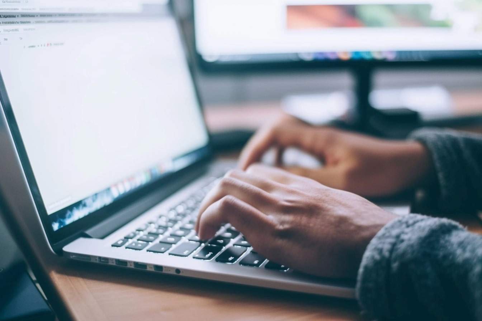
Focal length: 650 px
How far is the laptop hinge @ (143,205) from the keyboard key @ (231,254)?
122 millimeters
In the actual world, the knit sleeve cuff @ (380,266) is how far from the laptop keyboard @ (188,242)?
142 millimeters
